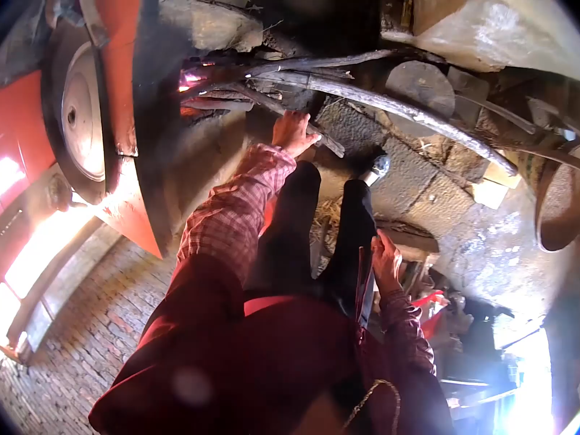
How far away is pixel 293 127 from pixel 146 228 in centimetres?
46.3

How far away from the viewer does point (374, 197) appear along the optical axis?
101.6 centimetres

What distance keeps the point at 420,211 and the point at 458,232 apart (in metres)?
0.29

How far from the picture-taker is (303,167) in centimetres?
77.1

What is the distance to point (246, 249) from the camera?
0.29 m

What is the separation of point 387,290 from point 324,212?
731 mm

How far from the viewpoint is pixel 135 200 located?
476 millimetres

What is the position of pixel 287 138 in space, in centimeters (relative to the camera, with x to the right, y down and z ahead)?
(-0.5, -15.4, 41.8)

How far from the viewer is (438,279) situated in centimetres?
113.9

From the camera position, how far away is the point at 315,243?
3.811 ft

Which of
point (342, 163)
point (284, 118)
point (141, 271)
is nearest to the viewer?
point (284, 118)

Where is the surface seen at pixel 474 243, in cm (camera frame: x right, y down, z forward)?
(107.6, 14.3, 96.8)

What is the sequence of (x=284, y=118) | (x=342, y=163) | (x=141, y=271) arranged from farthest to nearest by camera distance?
(x=141, y=271)
(x=342, y=163)
(x=284, y=118)

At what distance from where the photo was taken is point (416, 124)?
0.53m

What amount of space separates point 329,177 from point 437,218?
59.2 cm

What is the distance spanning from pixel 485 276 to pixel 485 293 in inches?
6.72

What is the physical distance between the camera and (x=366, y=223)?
0.69 meters

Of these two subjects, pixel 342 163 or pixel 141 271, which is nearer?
pixel 342 163

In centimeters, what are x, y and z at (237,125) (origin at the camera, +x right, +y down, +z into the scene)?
(-20.3, -35.3, 79.4)

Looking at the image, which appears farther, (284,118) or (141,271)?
(141,271)

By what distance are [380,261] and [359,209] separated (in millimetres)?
297

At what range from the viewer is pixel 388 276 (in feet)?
1.44
